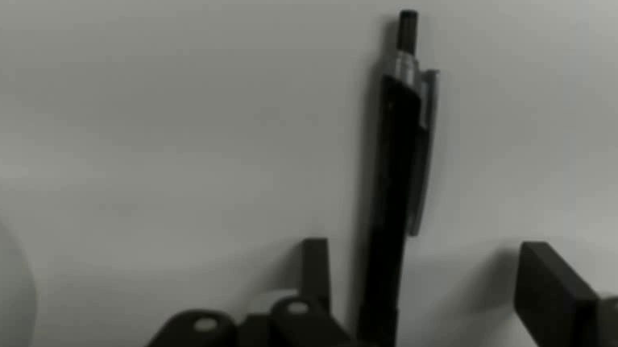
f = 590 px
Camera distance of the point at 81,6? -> 15.0 cm
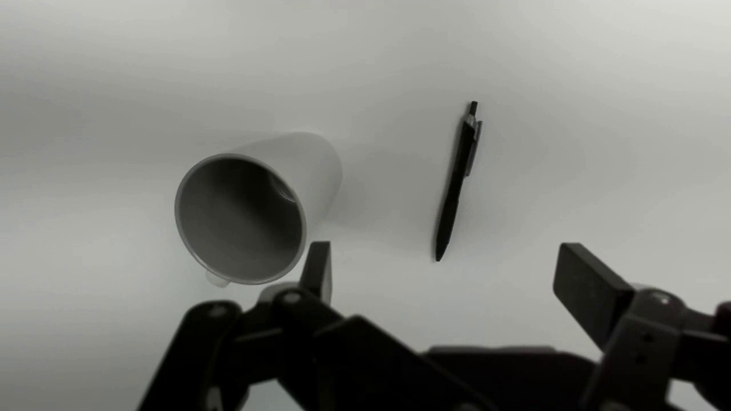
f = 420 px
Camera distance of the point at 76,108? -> 38.3 cm
